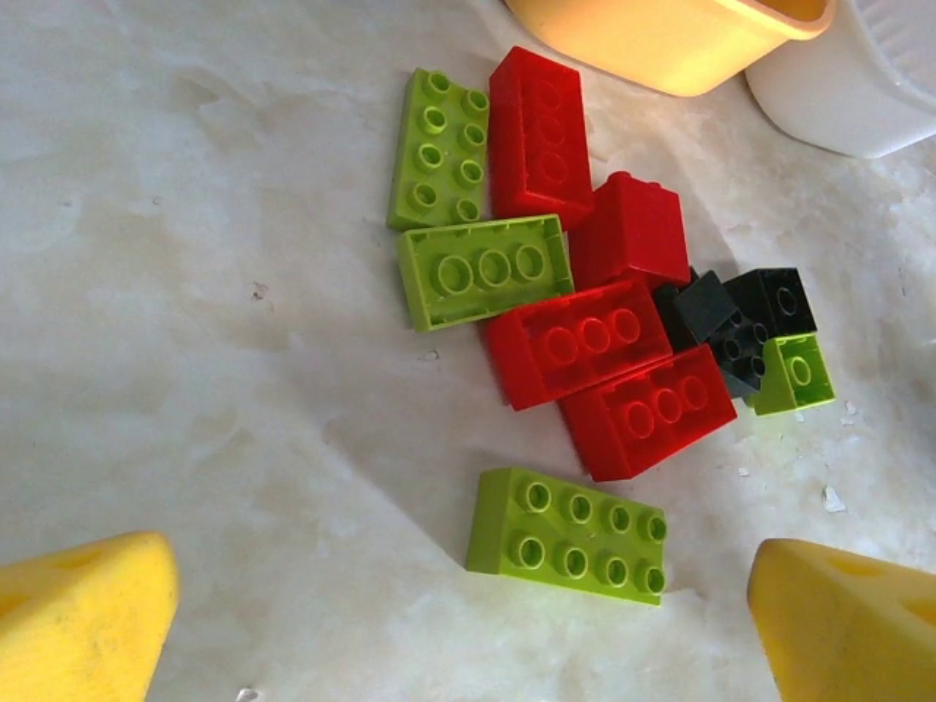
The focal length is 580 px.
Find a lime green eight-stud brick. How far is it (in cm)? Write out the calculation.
Location: (544, 530)
Opposite edges: (562, 586), (581, 487)
Size in the image = sqrt((581 - 562)^2 + (586 - 487)^2) = 101 px
True size ≈ 3.0 cm
Distance = focal length * true size / size in the image = 580 * 3.0 / 101 = 17.2 cm
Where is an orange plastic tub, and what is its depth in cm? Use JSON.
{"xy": [677, 47], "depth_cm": 24.8}
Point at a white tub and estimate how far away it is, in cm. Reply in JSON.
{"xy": [850, 91], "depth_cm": 29.5}
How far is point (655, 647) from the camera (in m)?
0.203
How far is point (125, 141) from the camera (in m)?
0.163
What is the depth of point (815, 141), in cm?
34.0
